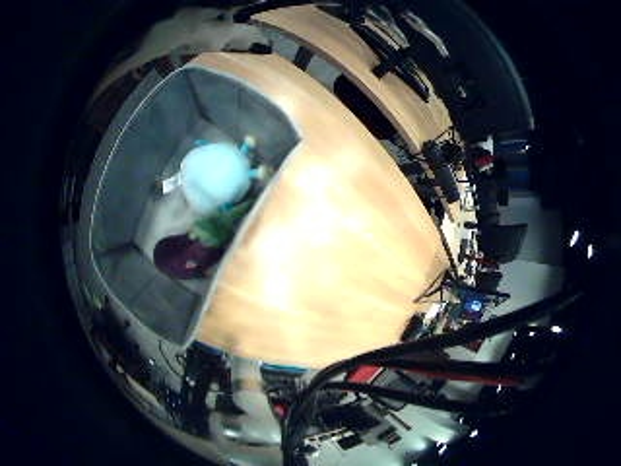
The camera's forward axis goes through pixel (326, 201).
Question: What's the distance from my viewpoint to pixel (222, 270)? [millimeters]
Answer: 116 millimeters

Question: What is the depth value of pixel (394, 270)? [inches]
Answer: 18.5 inches

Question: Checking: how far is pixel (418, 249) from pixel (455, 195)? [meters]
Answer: 0.279 meters

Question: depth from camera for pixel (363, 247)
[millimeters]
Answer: 400 millimeters

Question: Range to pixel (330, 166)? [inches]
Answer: 13.7 inches

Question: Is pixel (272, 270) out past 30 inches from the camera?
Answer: no

